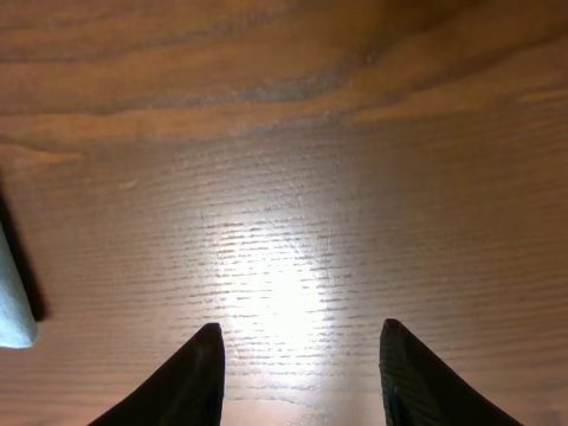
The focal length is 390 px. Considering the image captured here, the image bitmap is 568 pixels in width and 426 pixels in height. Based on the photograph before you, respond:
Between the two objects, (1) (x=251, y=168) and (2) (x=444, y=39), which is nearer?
(2) (x=444, y=39)

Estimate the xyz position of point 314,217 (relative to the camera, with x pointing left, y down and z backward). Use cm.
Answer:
(-1.6, 0.2, -20.0)

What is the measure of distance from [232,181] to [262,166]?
0.059ft

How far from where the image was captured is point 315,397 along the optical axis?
240 millimetres

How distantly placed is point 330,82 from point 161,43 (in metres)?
0.081

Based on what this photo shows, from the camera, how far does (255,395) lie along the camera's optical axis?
0.808 ft

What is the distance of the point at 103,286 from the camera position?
234mm

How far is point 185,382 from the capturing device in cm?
6.6

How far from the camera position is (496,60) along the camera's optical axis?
16.2cm

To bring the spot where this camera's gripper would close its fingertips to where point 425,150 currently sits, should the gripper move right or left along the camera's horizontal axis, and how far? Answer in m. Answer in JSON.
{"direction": "right", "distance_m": 0.064}

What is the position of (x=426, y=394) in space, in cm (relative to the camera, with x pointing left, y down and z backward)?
(-2.3, 3.0, -6.2)

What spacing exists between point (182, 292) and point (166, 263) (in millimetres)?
20

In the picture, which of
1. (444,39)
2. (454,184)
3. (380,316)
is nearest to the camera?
(444,39)

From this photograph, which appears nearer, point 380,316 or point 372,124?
point 372,124

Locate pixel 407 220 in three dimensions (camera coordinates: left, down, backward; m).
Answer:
(-0.063, 0.004, -0.193)

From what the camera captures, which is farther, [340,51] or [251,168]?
[251,168]

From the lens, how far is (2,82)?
199 millimetres

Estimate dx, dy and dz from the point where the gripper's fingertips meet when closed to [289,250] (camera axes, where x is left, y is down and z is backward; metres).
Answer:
(0.001, -0.014, -0.113)

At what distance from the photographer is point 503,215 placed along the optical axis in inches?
7.27

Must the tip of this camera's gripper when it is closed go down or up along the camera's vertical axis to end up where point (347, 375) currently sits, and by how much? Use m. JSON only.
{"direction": "down", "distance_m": 0.064}

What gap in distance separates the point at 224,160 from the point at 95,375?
0.583ft

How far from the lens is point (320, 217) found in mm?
199

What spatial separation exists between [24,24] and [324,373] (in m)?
0.245

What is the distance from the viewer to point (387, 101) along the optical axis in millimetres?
175

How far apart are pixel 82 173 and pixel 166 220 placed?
0.168 ft

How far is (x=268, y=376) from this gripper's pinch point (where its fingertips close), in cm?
16.0

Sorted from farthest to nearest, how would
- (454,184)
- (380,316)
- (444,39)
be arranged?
1. (380,316)
2. (454,184)
3. (444,39)
